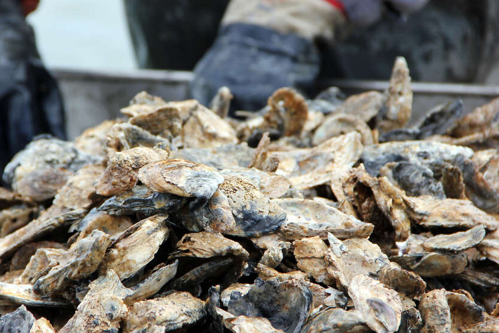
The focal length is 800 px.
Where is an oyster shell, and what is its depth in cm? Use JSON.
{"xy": [411, 154], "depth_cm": 57.3}
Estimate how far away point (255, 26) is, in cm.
94.1
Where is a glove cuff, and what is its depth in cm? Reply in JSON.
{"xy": [282, 5], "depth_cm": 93.0}
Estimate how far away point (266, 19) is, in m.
0.941
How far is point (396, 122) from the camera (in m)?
0.640
